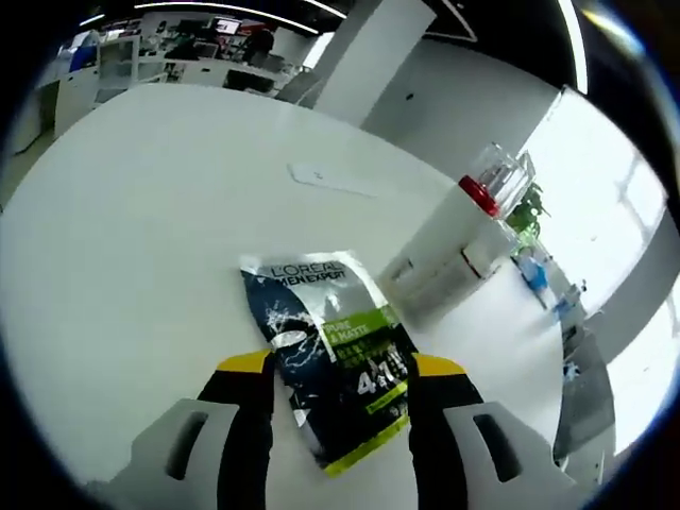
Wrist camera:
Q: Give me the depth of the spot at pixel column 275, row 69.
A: 2.25 metres
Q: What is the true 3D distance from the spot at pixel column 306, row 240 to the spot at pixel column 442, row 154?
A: 2.77 metres
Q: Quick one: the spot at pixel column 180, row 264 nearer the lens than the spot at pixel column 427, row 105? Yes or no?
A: yes
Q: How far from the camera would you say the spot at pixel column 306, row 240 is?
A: 0.21 metres
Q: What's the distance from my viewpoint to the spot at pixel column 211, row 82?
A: 1.21 metres
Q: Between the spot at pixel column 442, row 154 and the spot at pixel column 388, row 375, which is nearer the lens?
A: the spot at pixel column 388, row 375
